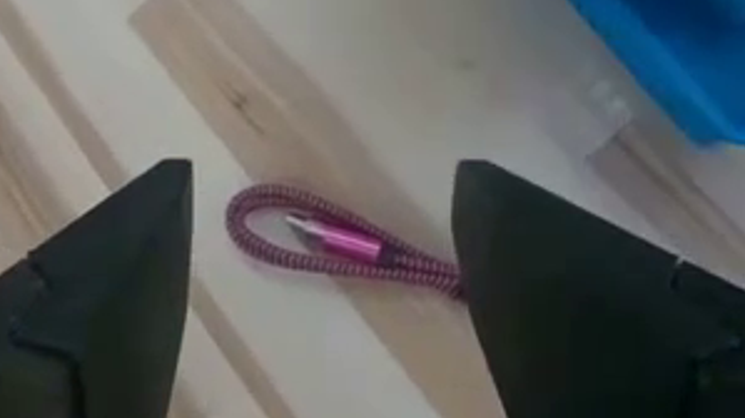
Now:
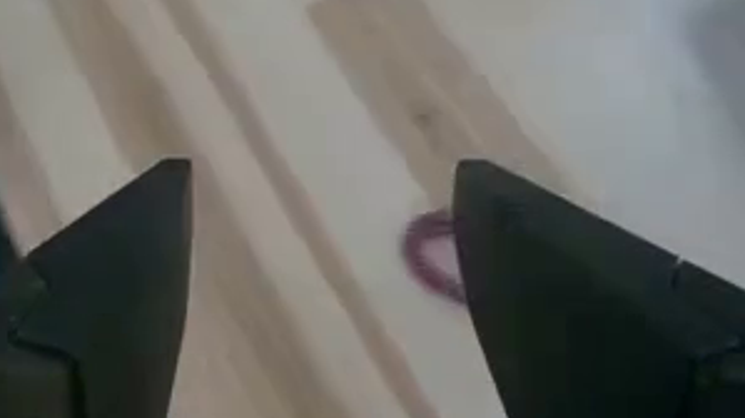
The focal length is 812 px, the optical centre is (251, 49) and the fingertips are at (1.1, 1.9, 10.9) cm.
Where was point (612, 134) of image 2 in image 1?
[407, 96]
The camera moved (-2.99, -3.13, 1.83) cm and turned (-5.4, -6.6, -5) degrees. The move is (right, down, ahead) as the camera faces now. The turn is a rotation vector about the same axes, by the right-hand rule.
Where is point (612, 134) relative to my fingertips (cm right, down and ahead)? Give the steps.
In image 1: (407, 96)
Lens distortion: small
Without the rotation = (407, 96) rotated by (5.4, 6.6, 5) degrees = (505, 38)
Shift in x = 505 - 612 = -107 px
Pixels from centre = 505 - 251 = 254 px
Depth = (focal length * move right - pixels from centre * move ahead) / shift = (812 * (-2.99) - 254 * 1.83) / (-107) = (-2427.88 - 464.82) / (-107) = -2892.7 / (-107) = 27.0 cm
Right of the camera = (x - centre x) * depth / focal length = (612 - 251) * 27.0 / 812 = 12.0 cm
Down from the camera = (y - centre y) * depth / focal length = (134 - 49) * 27.0 / 812 = 2.8 cm
From the fingertips = (right, down, depth) - fingertips = (12.0, 2.8, 27.0) - (1.1, 1.9, 10.9) = (10.9, 0.9, 16.1) cm
Would closing now pinch that exact spot? no
